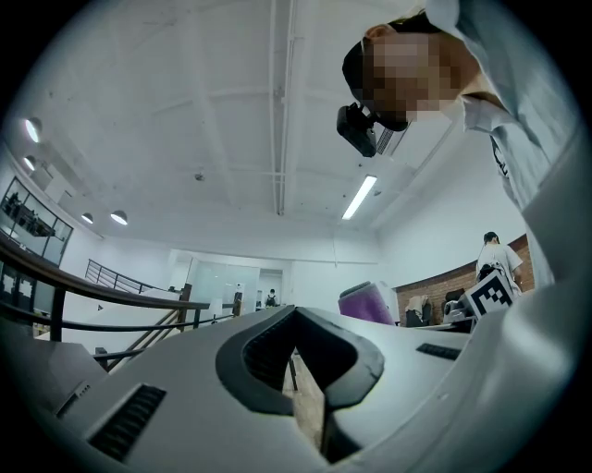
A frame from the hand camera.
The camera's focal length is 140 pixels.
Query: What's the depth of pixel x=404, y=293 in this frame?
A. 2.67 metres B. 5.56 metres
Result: A
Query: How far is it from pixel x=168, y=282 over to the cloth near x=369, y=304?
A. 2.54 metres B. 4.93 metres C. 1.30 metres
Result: B
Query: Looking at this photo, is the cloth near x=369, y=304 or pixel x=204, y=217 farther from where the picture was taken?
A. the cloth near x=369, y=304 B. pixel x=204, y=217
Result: B
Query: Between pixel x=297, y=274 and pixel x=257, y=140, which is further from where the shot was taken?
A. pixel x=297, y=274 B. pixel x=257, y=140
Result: A
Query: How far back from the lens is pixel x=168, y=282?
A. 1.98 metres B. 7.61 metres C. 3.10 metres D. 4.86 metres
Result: C
